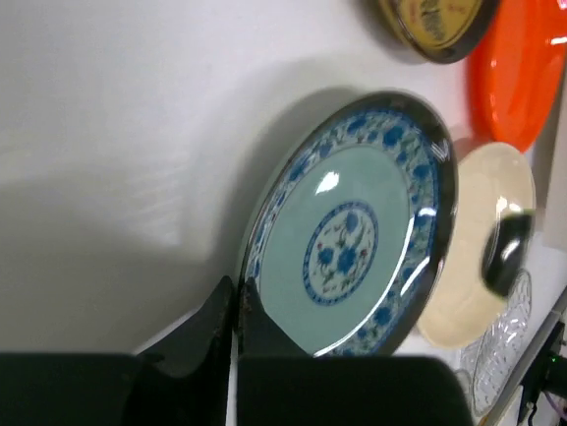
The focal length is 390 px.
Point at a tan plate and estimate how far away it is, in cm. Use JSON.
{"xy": [495, 184], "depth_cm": 29.2}
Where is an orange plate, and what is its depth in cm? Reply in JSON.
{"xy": [515, 64], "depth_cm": 28.7}
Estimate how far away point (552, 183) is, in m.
0.374
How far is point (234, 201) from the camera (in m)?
0.148
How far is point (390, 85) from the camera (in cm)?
19.9
